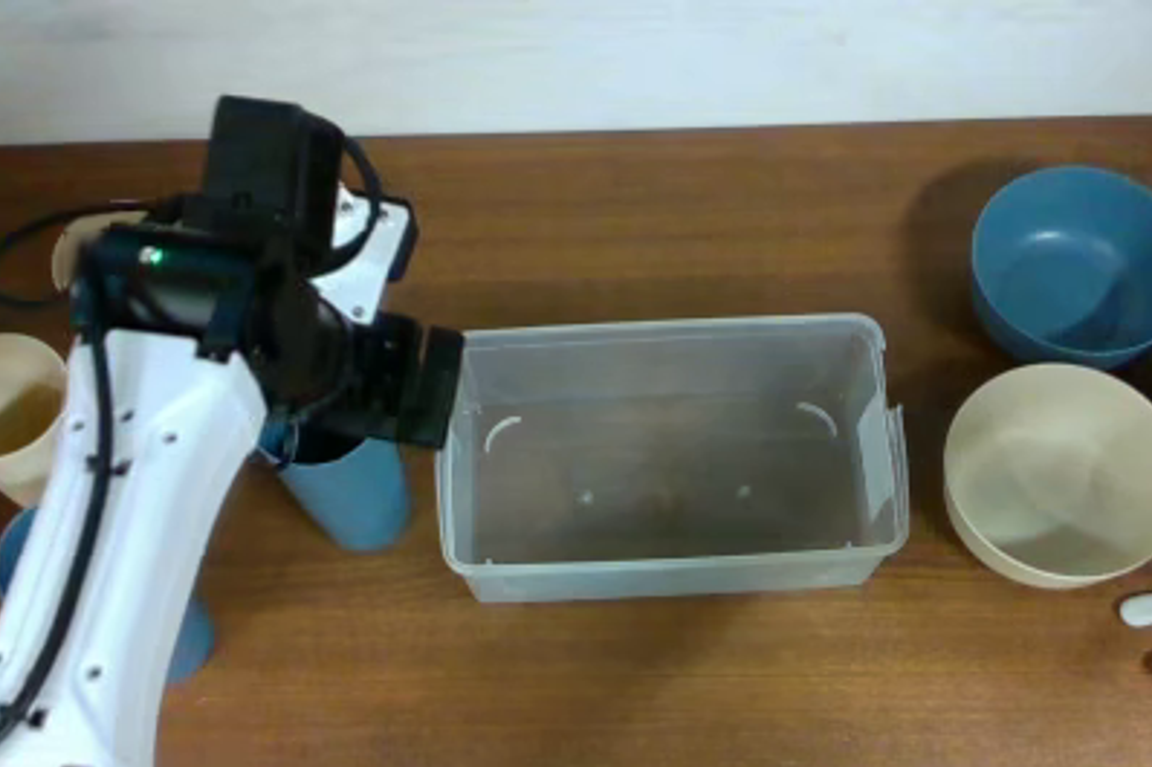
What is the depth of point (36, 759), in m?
0.430
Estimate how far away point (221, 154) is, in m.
0.578
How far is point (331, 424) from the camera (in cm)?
69.5
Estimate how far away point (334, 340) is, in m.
0.643
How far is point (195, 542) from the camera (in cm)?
50.5
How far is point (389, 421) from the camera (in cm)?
69.2
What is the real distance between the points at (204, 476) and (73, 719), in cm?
10.8
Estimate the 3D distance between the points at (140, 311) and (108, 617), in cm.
12.6
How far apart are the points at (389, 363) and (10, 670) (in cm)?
29.4
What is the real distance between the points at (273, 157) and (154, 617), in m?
0.219
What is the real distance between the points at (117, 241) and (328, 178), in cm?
12.0
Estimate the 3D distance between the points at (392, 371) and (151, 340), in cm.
20.1
